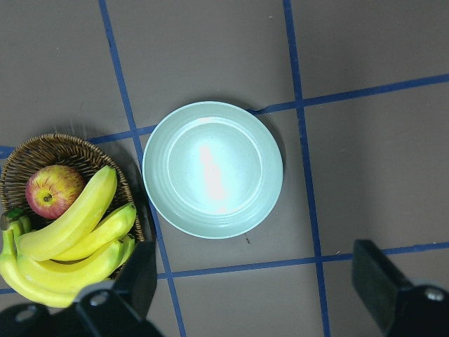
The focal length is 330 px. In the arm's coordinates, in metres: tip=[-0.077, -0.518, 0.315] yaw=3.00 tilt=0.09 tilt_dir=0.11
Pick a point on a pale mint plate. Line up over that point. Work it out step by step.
Pale mint plate: at (212, 163)
Going straight down, the gripper lands at: (262, 146)
Error right in the image ≈ -0.070 m
Error up in the image ≈ -0.026 m
Image right, in the arm's axes = (cos(yaw), sin(yaw)) = (cos(3.00), sin(3.00)) = (-0.990, 0.141)
Image up, in the arm's axes = (-sin(yaw), cos(yaw)) = (-0.141, -0.990)
Move = error right · image right + error up · image up = -0.070 · (-0.990, 0.141) + (-0.026) · (-0.141, -0.990) = (0.073, 0.016) m
Target = tip + move = (-0.077, -0.518) + (0.073, 0.016) = (-0.004, -0.502) m
Distance to move = √(0.073² + 0.016²) = 0.075 m
Already lined up (within 0.02 m)? 0.075 ≥ 0.02, so no
